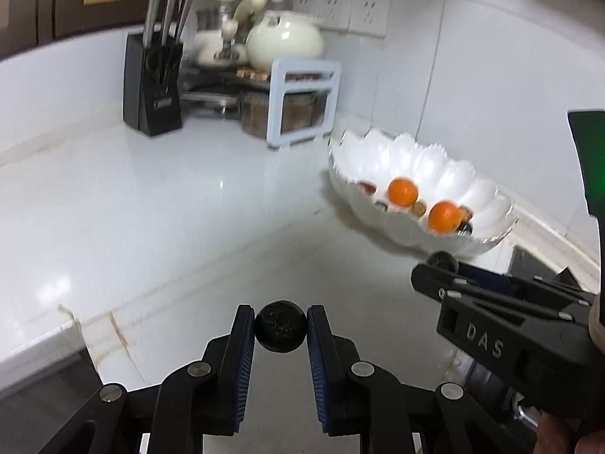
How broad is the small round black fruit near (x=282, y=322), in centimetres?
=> around 2.1 cm
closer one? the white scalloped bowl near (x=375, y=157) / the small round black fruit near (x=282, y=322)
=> the small round black fruit
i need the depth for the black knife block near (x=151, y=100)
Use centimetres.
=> around 51.8 cm
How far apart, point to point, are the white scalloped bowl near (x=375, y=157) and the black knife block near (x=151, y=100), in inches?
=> around 17.7 in
